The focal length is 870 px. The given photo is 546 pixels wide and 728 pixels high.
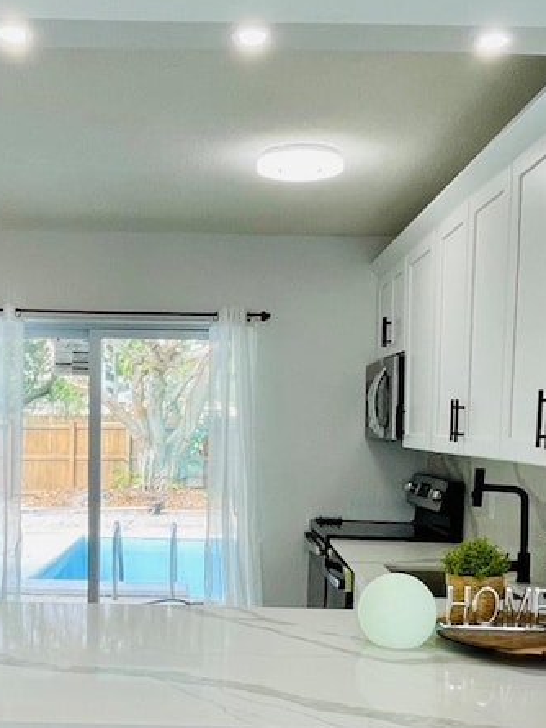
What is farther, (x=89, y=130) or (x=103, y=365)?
(x=103, y=365)

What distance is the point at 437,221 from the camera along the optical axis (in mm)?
3528

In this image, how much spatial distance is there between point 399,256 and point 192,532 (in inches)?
71.2

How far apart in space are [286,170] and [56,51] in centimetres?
107

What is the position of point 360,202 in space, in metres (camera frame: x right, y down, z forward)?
(0.39, -0.71, 4.12)

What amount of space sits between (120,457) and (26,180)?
1622 millimetres

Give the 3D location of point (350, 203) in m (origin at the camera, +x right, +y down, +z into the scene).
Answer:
(0.34, -0.71, 4.15)

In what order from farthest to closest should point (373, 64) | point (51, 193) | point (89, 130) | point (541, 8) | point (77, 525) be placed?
point (77, 525), point (51, 193), point (89, 130), point (373, 64), point (541, 8)

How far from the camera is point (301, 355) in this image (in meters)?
4.80

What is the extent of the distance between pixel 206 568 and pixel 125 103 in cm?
255

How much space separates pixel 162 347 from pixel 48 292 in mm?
674

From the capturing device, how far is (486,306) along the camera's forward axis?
2883mm

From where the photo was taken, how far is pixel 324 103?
2902 millimetres

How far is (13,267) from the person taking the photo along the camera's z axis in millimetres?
4683

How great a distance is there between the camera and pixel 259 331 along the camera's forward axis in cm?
476

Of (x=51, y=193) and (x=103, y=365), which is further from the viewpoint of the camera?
(x=103, y=365)

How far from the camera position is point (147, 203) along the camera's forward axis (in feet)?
13.6

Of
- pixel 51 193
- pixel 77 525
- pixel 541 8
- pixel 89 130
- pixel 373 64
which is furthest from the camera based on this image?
pixel 77 525

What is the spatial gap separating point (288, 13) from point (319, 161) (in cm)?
141

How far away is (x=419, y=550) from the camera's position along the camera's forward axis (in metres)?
3.96

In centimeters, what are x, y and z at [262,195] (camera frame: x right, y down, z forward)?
(-5, -73, 400)

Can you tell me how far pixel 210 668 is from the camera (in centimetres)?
186
